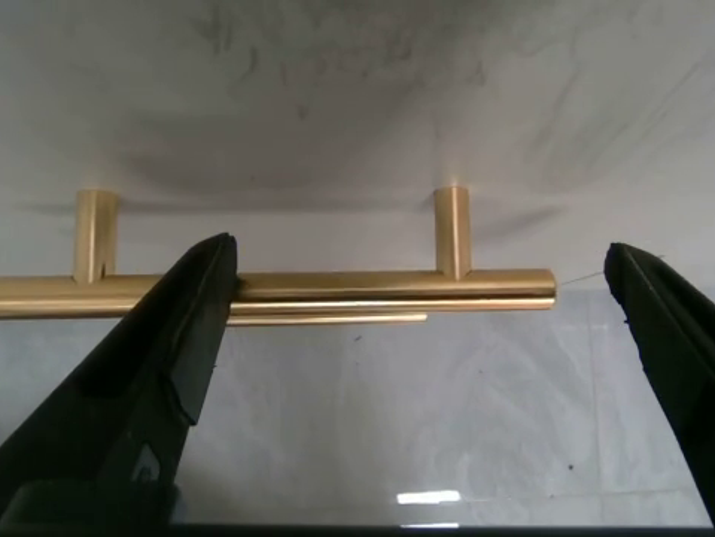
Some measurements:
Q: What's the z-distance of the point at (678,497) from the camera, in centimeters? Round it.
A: 52 cm
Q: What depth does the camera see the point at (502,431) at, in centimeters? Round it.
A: 53 cm
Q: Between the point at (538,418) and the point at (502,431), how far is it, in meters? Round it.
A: 0.04 m
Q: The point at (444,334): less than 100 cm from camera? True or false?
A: true
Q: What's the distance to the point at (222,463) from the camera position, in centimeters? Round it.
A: 53 cm
